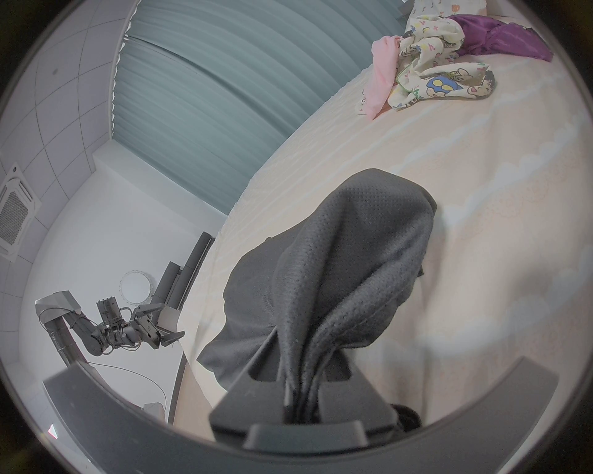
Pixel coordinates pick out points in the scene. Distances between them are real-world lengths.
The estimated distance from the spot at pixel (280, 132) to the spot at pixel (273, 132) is 0.07 m.
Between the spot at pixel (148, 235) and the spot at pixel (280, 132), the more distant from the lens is the spot at pixel (148, 235).
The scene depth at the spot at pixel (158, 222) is 1.88 m.
